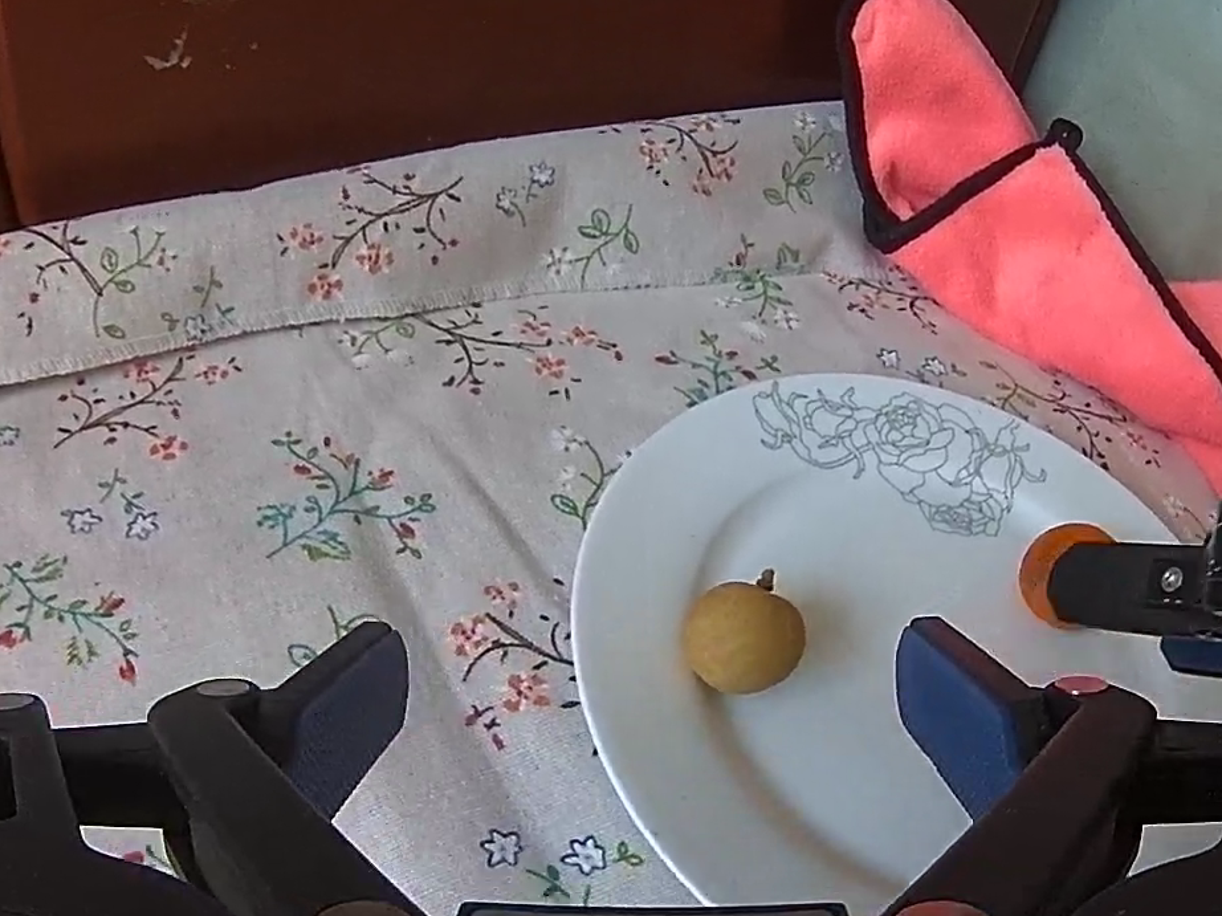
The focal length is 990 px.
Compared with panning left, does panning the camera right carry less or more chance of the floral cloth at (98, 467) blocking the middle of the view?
Less

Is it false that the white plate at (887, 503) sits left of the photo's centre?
Yes

